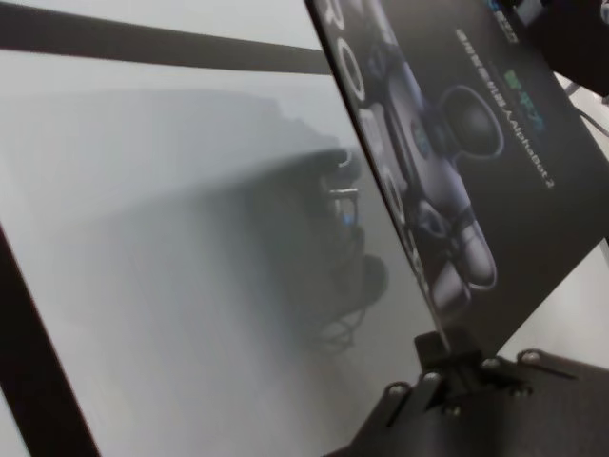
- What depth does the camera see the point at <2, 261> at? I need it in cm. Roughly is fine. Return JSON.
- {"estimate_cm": 23}
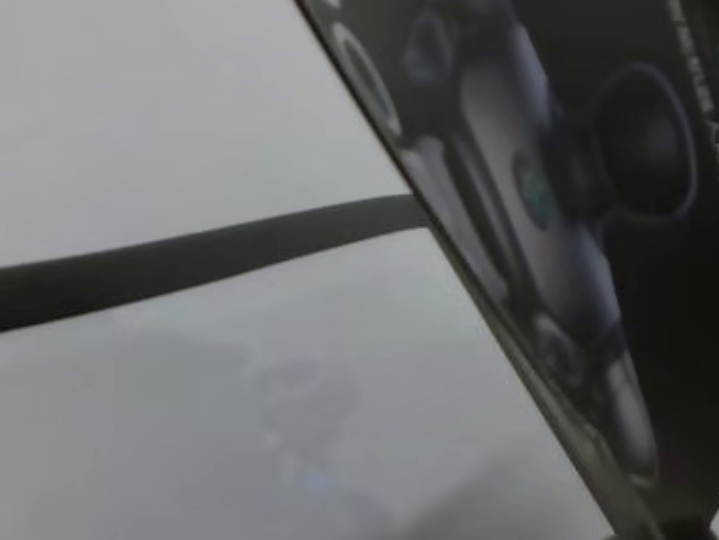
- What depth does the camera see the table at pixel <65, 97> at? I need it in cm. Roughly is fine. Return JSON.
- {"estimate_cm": 30}
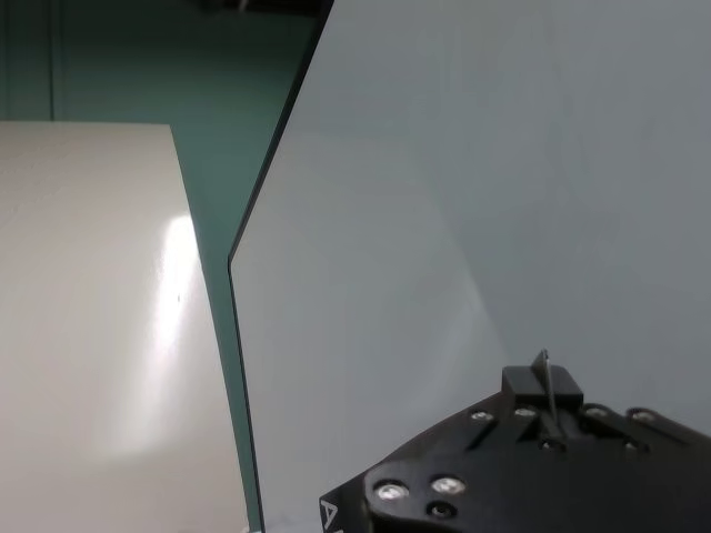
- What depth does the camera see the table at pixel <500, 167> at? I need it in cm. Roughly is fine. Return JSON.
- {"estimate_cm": 35}
